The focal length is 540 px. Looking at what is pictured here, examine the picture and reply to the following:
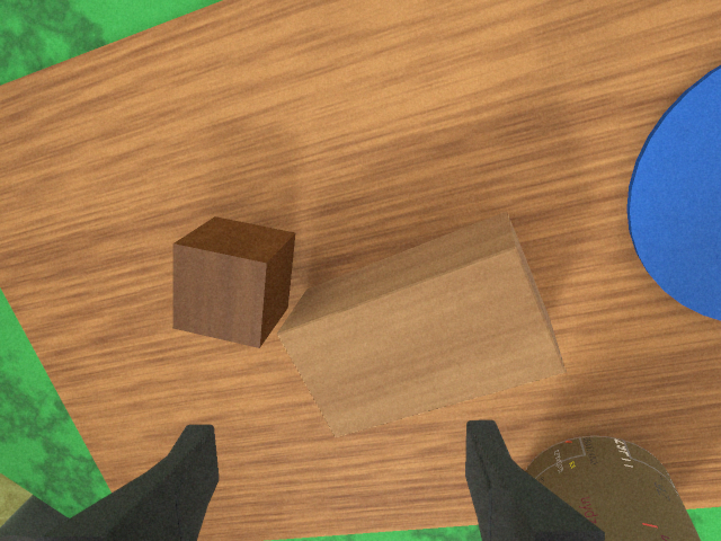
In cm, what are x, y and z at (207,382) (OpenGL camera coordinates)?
(-7.6, -5.6, -26.9)

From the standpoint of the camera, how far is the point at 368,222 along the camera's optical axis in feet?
0.732

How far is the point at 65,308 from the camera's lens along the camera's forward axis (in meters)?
0.268

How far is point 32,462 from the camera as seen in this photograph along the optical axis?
31.8cm

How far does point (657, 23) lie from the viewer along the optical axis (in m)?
0.179

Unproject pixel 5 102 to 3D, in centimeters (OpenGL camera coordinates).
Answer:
(-15.4, 7.3, -23.3)

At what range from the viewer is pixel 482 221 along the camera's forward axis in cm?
21.2

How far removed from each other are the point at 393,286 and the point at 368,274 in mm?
29

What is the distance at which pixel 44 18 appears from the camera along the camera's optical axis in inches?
8.59

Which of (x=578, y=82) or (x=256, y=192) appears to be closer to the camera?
(x=578, y=82)

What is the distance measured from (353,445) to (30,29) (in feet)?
0.761

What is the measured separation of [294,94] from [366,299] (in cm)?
8.5

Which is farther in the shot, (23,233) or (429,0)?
(23,233)

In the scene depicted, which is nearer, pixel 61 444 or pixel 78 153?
pixel 78 153

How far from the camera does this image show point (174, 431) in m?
0.286

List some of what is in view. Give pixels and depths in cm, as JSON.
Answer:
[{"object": "cube", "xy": [232, 281], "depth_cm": 20.3}, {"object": "block", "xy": [423, 329], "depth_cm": 18.9}]

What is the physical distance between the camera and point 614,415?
23.5 cm

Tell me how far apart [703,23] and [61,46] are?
24.0cm
